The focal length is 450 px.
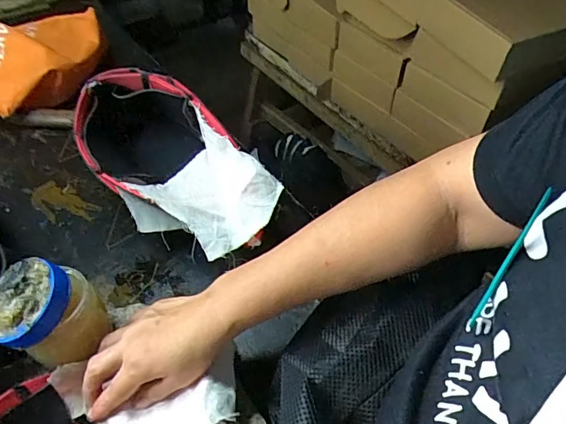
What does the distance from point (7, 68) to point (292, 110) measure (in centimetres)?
99.3

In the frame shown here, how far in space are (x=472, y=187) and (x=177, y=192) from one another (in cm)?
34.5

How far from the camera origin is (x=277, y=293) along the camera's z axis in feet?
1.20

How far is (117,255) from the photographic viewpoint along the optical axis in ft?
1.81

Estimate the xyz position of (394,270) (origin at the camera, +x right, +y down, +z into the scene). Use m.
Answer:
(0.090, 0.047, 0.361)

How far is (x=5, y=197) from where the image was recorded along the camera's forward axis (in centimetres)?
62.4

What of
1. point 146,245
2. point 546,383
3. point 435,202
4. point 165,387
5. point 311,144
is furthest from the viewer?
point 311,144

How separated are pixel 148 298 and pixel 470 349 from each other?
0.36m

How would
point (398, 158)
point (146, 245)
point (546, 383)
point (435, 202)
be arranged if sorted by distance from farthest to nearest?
point (398, 158), point (146, 245), point (435, 202), point (546, 383)

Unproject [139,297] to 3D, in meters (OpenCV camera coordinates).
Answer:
(-0.166, 0.098, 0.518)

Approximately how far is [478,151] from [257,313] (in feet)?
0.68

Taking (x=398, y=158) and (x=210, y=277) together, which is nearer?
(x=210, y=277)

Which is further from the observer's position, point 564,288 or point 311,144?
point 311,144

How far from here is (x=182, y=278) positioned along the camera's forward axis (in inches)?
20.94

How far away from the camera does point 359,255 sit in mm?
354

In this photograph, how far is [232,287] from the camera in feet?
1.23

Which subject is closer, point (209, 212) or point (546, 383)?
point (546, 383)

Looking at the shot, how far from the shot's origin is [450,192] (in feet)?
1.06

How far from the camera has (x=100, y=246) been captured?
56.5cm

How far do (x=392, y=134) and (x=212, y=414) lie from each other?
86.1cm

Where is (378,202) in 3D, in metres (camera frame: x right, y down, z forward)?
(0.075, -0.007, 0.352)

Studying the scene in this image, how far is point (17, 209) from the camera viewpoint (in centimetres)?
60.7

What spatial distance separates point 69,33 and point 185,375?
0.68 m
